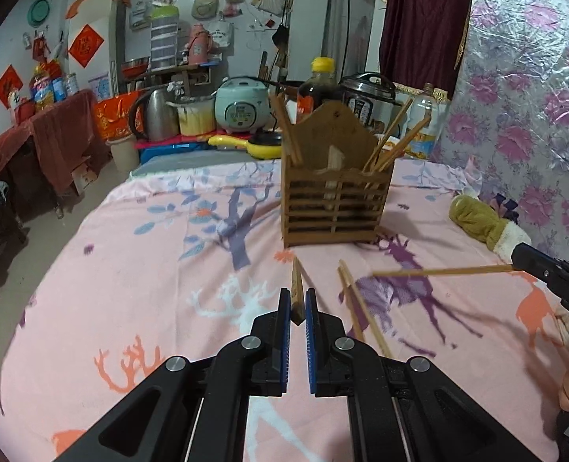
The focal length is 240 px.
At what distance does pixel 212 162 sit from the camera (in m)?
0.652

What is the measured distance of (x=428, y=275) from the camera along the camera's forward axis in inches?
11.72

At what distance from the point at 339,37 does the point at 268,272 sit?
2.351 metres

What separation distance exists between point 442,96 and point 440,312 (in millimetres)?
716

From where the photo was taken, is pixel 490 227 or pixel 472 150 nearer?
pixel 490 227

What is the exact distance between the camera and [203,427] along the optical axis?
4.2 cm

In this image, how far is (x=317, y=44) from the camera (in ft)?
5.619

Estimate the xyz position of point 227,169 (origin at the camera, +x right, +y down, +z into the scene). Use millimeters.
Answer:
(-136, -145, 552)

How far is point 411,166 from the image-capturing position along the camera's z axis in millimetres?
627

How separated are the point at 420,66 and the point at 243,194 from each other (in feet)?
2.930

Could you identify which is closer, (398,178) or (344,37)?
(398,178)

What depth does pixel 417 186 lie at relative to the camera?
21.43 inches

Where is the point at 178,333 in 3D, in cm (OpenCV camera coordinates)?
(-11.2, 10.5, 22.1)

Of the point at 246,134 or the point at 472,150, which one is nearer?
the point at 472,150

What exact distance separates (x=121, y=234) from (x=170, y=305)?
20.1 cm

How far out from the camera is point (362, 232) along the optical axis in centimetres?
34.8

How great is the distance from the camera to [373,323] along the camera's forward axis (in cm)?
24.1

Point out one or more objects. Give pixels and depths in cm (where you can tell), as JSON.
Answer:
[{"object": "wooden chopstick", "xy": [296, 282]}, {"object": "slatted wooden holder", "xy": [336, 211], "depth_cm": 32.4}]
